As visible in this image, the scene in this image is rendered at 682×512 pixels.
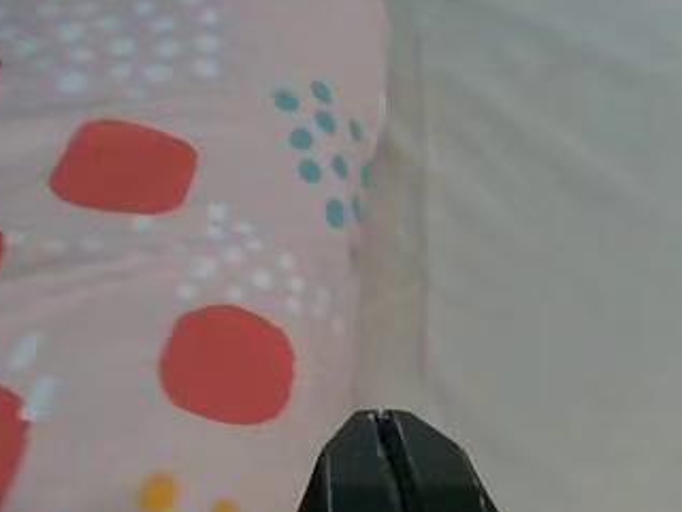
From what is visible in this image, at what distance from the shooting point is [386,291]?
18.31 inches

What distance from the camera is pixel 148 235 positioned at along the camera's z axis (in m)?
0.345

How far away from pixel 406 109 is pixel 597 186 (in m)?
0.132

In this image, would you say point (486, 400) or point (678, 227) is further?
point (678, 227)

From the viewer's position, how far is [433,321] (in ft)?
1.491

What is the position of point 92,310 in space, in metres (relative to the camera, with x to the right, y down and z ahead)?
(-0.091, 0.020, 0.314)

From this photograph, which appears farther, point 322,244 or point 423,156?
point 423,156

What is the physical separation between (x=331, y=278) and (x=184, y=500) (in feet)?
0.459

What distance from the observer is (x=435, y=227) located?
502 mm

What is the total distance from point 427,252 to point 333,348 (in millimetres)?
134

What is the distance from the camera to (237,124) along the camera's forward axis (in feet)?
1.338

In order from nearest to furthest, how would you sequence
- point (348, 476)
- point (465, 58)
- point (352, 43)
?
point (348, 476) → point (352, 43) → point (465, 58)

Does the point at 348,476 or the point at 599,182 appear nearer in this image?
the point at 348,476

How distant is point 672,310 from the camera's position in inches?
18.26

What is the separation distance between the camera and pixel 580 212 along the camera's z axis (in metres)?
0.515

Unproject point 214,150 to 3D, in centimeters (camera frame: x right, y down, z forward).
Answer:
(-5.7, -4.6, 39.1)

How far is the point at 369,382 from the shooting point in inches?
16.77

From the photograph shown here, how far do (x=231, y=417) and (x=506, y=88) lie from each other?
0.368 m

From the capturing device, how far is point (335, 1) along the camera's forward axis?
0.524 metres

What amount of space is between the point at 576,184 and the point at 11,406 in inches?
14.46

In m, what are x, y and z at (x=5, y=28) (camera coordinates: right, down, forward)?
(-0.168, -0.113, 0.436)

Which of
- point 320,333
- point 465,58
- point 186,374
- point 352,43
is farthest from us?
point 465,58

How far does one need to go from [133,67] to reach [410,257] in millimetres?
177
